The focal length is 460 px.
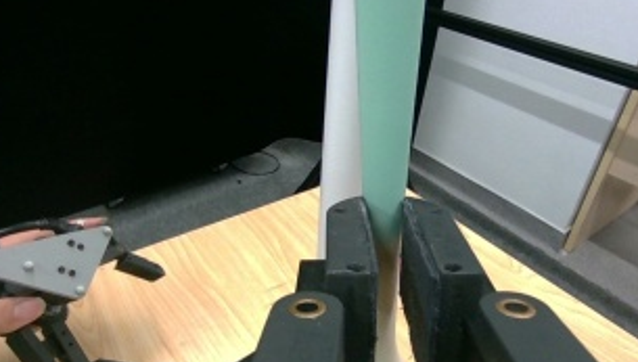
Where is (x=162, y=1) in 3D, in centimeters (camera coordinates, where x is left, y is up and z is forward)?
(45.2, 52.0, 137.2)

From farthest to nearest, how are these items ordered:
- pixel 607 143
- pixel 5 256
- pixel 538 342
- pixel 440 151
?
1. pixel 440 151
2. pixel 607 143
3. pixel 5 256
4. pixel 538 342

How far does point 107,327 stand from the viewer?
18.38 inches

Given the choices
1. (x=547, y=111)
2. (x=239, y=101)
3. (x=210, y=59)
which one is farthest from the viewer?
(x=239, y=101)

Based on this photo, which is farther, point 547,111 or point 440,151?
point 440,151

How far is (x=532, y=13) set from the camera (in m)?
1.368

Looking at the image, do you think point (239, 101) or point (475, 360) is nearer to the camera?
point (475, 360)

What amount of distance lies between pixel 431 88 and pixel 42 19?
4.262ft

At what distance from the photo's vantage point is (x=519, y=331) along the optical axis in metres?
0.061

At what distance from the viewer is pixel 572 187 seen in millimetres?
1431

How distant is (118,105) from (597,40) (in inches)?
55.48

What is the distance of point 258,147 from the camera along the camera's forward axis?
6.134ft

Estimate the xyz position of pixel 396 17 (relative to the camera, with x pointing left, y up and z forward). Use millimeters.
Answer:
(-14, 29, 83)

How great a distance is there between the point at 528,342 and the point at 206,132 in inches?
66.62

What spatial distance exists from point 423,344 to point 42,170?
1.556 m

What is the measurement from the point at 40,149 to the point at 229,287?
110.9cm

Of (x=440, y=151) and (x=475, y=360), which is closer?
(x=475, y=360)

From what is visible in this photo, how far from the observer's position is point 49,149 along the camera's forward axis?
1.373 metres

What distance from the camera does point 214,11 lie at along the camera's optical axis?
1487mm

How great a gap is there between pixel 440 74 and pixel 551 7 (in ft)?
1.638

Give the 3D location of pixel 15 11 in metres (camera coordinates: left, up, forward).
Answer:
(0.738, 0.412, 1.172)

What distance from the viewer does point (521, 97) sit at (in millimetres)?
1503

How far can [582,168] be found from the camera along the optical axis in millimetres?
1385
